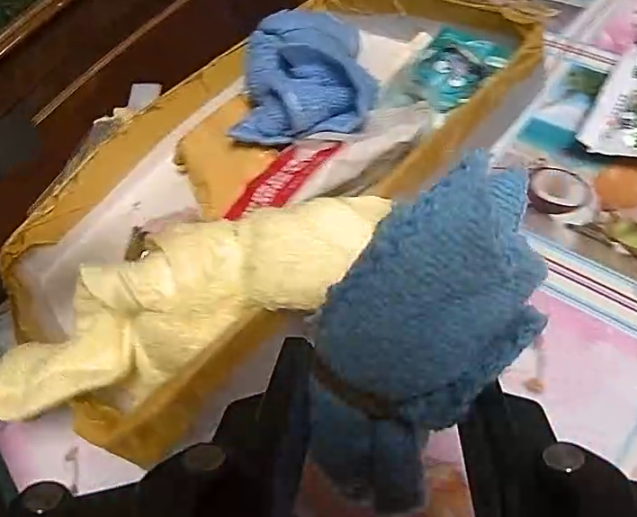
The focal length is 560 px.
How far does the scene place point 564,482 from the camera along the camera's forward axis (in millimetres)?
71

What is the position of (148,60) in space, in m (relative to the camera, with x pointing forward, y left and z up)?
(0.981, 0.335, 0.370)

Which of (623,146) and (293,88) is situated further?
(293,88)

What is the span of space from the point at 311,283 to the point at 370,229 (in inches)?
1.13

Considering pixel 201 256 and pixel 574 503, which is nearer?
pixel 574 503

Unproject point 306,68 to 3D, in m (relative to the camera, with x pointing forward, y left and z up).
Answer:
(0.271, 0.007, 0.096)

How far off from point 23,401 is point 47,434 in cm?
5.4

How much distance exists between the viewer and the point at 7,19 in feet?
2.595

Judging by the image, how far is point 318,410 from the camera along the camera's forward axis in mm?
113

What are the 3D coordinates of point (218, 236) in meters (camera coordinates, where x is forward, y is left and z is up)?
(0.208, 0.038, 0.008)

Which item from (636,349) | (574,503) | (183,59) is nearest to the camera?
(574,503)

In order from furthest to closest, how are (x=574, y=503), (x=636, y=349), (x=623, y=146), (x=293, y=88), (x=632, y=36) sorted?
1. (x=632, y=36)
2. (x=293, y=88)
3. (x=623, y=146)
4. (x=636, y=349)
5. (x=574, y=503)

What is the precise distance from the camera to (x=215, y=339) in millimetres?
194

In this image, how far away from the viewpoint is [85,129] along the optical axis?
951mm

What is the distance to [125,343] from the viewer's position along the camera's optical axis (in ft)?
0.705

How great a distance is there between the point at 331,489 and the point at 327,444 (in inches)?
3.87

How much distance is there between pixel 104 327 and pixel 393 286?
157mm

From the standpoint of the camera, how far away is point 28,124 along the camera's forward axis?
0.573 ft

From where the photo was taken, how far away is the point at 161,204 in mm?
326

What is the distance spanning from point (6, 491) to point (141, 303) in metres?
0.147

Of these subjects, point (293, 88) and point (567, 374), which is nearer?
point (567, 374)

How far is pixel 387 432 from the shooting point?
0.105 metres

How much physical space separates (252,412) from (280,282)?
0.096m
